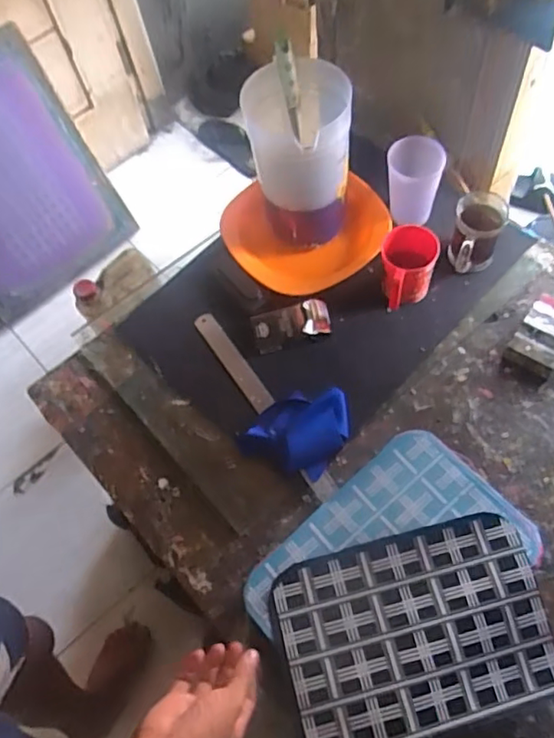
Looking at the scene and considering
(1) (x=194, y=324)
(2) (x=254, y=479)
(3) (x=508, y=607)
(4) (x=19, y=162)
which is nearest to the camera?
(3) (x=508, y=607)

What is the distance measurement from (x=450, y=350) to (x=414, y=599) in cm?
33.9

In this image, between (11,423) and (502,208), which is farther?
(11,423)

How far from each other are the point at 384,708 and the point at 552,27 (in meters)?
0.743

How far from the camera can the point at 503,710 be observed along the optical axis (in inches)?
22.06

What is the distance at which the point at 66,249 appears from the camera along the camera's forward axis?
67.41 inches

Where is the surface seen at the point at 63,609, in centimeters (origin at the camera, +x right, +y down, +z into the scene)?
(-48.0, 54.4, 136.6)

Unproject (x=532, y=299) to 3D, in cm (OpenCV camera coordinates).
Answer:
(35.4, -9.6, 82.1)

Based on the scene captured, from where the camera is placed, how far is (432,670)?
572mm

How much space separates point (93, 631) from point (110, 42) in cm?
148.6

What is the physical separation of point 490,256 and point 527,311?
0.095 m

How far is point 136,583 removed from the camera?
1363 millimetres

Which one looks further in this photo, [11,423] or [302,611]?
[11,423]

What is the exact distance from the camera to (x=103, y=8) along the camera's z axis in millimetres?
1616

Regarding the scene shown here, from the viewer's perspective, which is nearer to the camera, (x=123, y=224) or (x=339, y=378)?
(x=339, y=378)

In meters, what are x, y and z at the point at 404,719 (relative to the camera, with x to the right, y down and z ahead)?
(0.121, 0.333, 0.552)

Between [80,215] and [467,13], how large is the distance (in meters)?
1.250

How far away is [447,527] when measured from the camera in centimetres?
63.5

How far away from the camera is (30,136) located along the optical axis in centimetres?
158.8

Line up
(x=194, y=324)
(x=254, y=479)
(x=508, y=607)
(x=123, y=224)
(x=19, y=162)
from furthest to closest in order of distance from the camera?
(x=123, y=224) > (x=19, y=162) > (x=194, y=324) > (x=254, y=479) > (x=508, y=607)

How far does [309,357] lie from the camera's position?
0.807 meters

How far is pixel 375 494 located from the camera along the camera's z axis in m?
0.665

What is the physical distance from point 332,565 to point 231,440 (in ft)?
0.722
